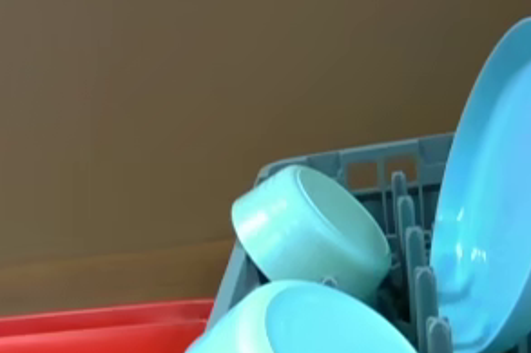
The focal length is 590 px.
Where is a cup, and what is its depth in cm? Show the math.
Pixel: (310, 236)
Endpoints: (258, 184), (372, 298)
Apparent size = √((372 - 258)² + (298 - 184)²) = 161 px
True size ≈ 10.8 cm
Depth = focal length × true size / apparent size = 590 × 10.8 / 161 = 39.6 cm
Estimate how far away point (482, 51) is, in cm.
53.9
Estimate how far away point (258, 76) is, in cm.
58.3
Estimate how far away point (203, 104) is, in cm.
60.3
